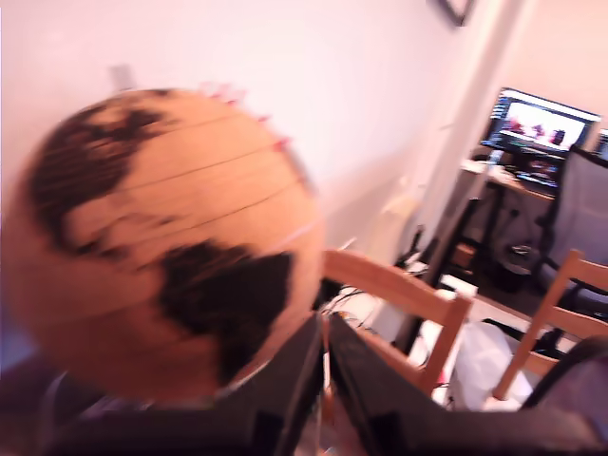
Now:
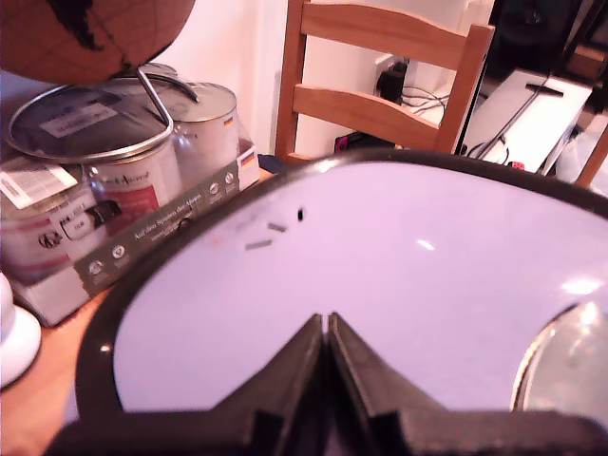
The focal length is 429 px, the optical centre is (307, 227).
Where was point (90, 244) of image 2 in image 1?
out of view
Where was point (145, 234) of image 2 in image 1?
out of view
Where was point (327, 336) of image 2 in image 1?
on the gripper
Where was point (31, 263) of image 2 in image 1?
out of view
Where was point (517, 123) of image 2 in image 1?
hidden
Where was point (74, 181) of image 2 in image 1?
out of view
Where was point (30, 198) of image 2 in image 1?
out of view
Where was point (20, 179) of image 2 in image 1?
out of view
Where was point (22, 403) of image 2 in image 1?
out of view
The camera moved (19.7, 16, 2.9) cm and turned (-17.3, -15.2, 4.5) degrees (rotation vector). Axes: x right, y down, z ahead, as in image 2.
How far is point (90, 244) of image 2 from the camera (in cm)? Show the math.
In image 1: out of view, so can't triangulate
Estimated depth ≈ 40.1 cm
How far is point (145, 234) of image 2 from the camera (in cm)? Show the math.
In image 1: out of view, so can't triangulate
Estimated depth ≈ 44.3 cm
